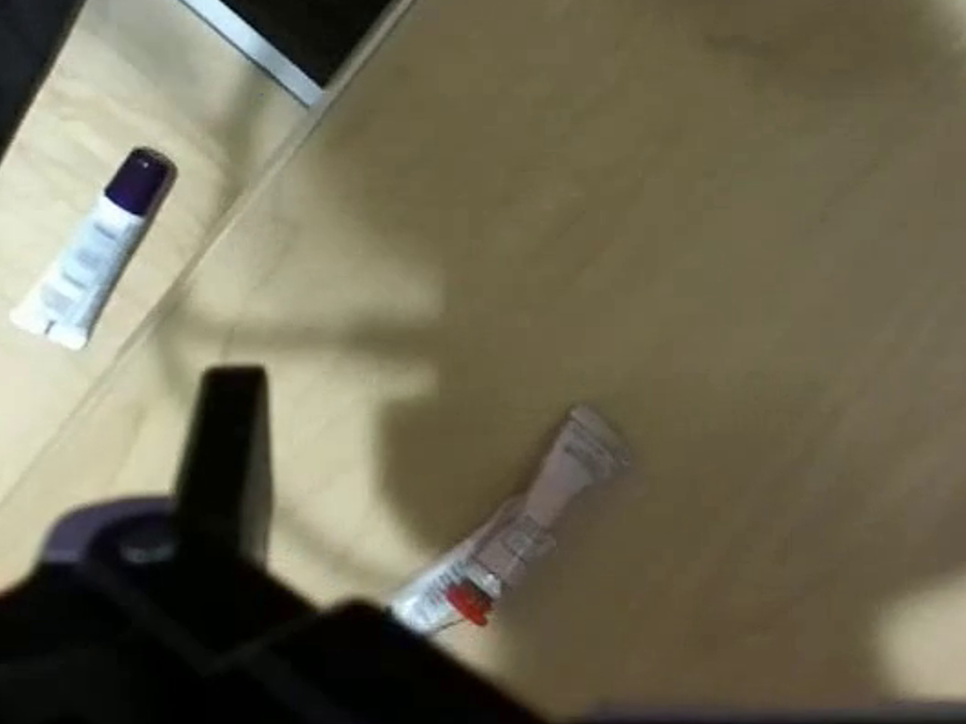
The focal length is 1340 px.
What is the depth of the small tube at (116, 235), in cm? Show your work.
True size ≈ 8.2 cm
Endpoints: (42, 335), (169, 165)
Apparent size = √((169 - 42)² + (335 - 165)²) = 212 px
Distance from the camera = focal length · true size / apparent size = 1340 · 8.2 / 212 = 51.8 cm
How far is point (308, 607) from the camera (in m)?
0.10
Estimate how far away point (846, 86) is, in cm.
42.9
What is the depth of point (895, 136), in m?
0.43
